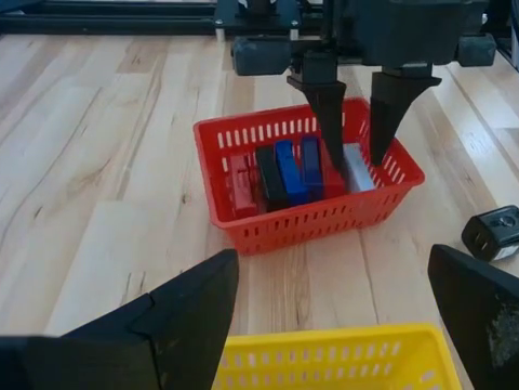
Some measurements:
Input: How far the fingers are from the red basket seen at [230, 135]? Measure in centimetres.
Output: It measures 21.0 cm.
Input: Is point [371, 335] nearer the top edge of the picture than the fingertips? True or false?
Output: False.
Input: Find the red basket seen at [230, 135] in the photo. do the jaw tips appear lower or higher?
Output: In the photo, the jaw tips appear lower than the red basket seen at [230, 135].
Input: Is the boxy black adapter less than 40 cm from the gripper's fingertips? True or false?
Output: true
